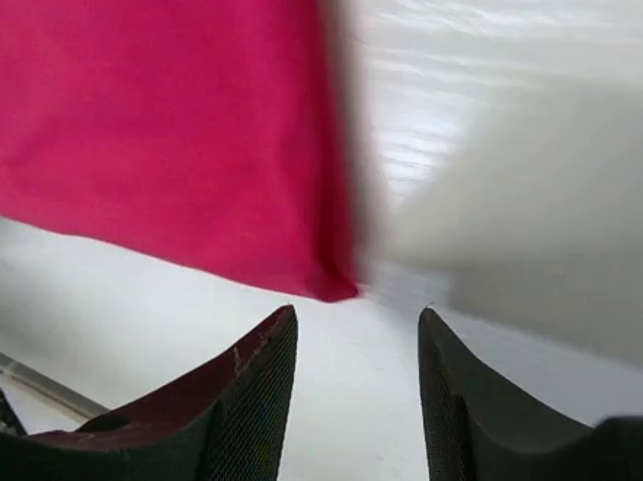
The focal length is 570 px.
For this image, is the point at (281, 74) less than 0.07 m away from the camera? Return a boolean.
false
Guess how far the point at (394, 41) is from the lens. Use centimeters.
roughly 12.5 cm
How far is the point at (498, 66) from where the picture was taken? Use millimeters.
roughly 114 mm
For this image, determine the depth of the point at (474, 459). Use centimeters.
roughly 6.3 cm
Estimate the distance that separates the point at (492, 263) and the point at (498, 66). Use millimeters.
roughly 48 mm
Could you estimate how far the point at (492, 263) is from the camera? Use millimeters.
roughly 137 mm
